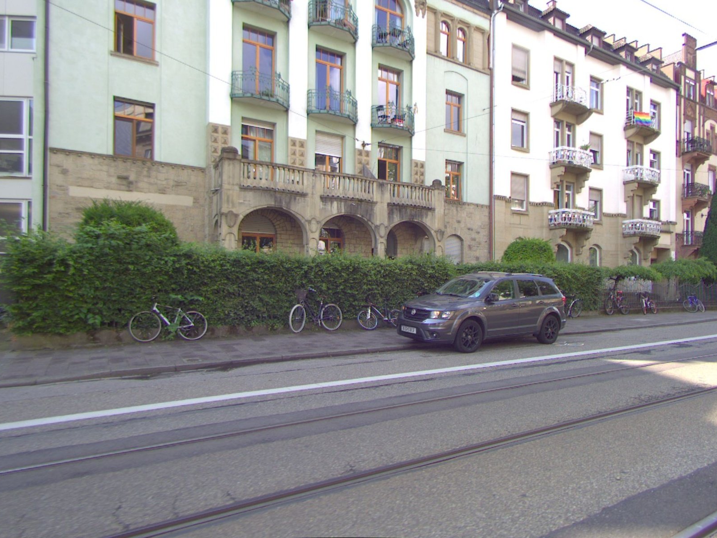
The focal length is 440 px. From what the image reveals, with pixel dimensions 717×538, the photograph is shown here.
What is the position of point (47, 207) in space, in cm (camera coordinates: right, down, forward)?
(-988, -188, 1381)

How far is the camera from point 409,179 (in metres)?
20.7

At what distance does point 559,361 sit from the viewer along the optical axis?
812 centimetres

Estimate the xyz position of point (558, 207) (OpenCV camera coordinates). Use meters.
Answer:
(11.49, -3.41, 25.62)

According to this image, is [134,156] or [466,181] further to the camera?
[466,181]

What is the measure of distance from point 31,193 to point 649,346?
1761cm

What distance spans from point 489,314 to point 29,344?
967 centimetres

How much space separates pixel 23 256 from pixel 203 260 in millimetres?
3503

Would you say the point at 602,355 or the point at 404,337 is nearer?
the point at 602,355

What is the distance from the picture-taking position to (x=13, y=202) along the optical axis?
18552 millimetres

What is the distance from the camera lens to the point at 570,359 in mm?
8365

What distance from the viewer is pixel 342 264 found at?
41.3 feet

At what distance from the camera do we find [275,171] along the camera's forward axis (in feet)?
57.1

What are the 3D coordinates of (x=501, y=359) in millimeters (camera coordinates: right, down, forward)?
(2635, 1606, 8184)

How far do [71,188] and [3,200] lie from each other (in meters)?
6.37

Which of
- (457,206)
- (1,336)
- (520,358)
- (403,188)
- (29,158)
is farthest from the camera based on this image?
(457,206)

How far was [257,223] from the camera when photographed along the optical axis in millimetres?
17088

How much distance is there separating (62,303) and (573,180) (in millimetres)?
27523

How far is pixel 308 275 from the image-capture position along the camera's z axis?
1200cm

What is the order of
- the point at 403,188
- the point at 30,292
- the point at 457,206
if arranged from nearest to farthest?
the point at 30,292, the point at 403,188, the point at 457,206

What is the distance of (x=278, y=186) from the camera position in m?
15.6

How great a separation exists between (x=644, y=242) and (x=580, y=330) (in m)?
22.7
